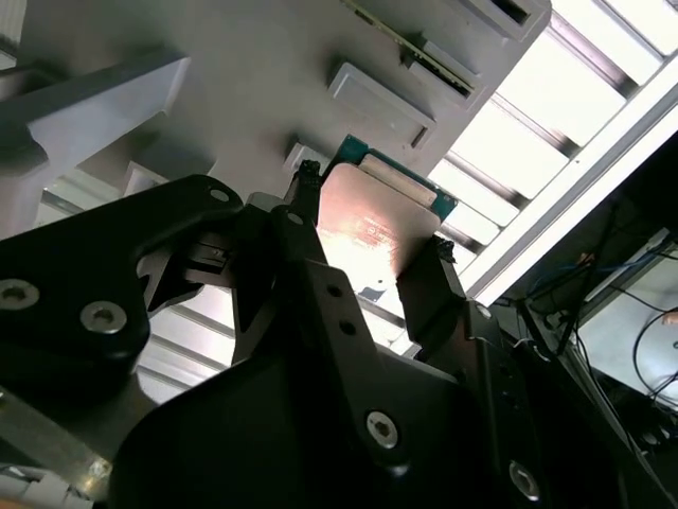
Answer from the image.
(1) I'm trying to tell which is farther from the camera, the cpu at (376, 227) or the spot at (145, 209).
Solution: the cpu at (376, 227)
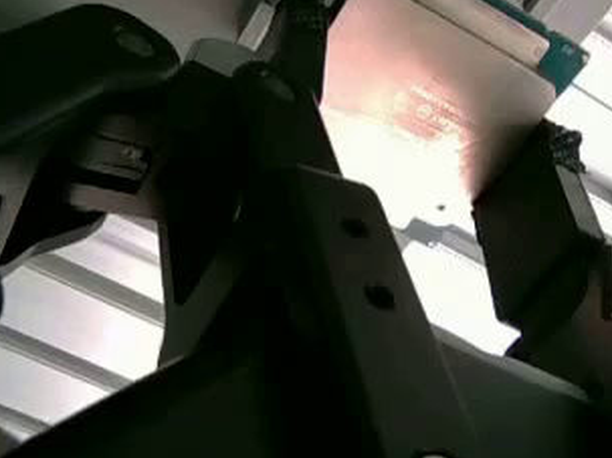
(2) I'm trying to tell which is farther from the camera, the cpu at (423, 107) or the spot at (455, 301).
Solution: the spot at (455, 301)
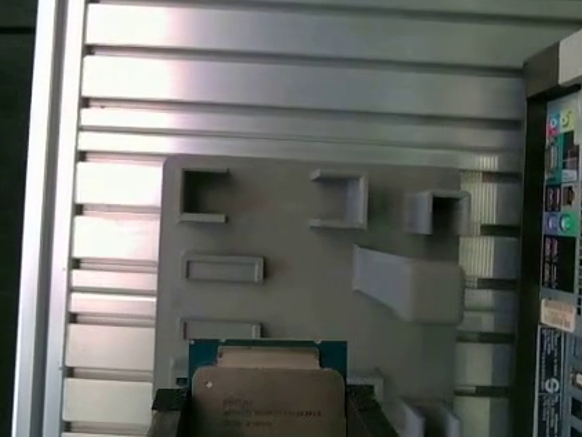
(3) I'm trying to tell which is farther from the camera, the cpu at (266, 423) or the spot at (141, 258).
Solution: the spot at (141, 258)
